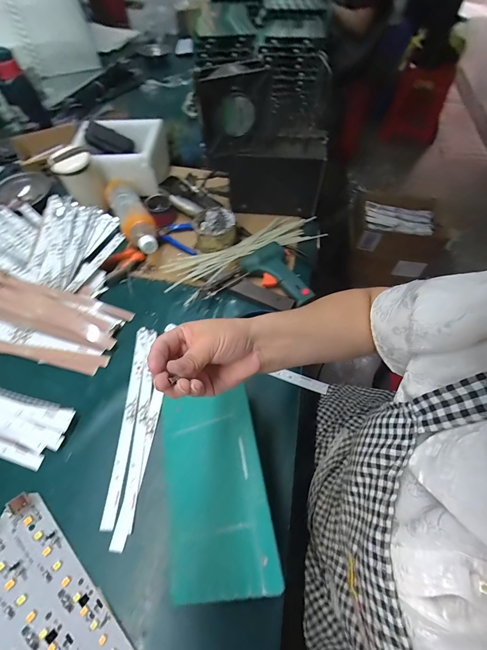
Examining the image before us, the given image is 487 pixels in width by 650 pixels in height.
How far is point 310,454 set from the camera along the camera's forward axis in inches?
20.45

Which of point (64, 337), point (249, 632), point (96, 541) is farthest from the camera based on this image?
point (64, 337)

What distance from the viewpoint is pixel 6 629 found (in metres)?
0.139

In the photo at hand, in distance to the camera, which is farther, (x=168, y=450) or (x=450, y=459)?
(x=168, y=450)

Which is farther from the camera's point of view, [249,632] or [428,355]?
[249,632]

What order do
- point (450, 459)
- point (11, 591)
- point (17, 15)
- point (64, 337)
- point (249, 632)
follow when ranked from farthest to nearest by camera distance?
point (17, 15), point (64, 337), point (249, 632), point (450, 459), point (11, 591)

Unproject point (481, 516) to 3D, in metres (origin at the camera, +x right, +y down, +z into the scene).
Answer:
(0.142, 0.115, 0.174)

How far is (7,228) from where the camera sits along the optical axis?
589 millimetres

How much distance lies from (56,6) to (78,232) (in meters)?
0.987

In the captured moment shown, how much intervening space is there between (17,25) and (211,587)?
1565 millimetres

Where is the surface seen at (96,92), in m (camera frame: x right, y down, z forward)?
(-0.466, -0.737, 0.923)

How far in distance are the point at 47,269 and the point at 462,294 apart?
642 millimetres

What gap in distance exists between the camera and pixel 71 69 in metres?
1.080

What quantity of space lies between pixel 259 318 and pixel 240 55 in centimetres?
68.2

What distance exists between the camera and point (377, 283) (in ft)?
4.796

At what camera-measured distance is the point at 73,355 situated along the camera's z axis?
495 millimetres

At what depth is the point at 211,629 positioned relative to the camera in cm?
32.1

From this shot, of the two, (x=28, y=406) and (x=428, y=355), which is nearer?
(x=428, y=355)

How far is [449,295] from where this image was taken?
252 mm

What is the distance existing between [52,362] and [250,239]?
426mm

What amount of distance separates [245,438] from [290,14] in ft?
3.116

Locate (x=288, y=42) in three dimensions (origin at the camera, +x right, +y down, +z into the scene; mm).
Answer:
(95, -589, 609)

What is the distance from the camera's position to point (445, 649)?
0.178m
